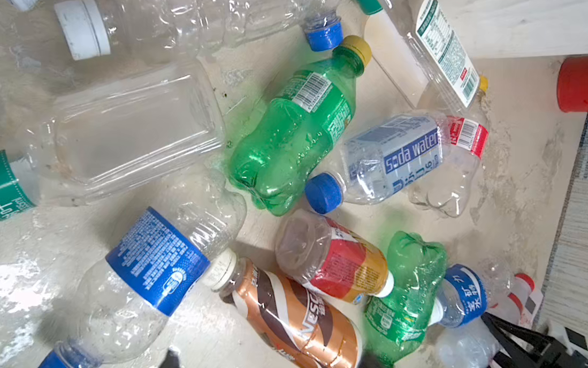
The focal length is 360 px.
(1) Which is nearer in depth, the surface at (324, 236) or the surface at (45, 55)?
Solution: The surface at (45, 55)
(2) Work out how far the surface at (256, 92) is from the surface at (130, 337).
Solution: Around 0.195 metres
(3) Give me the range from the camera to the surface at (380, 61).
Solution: Around 0.387 metres
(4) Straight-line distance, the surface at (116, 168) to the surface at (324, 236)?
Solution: Around 0.170 metres
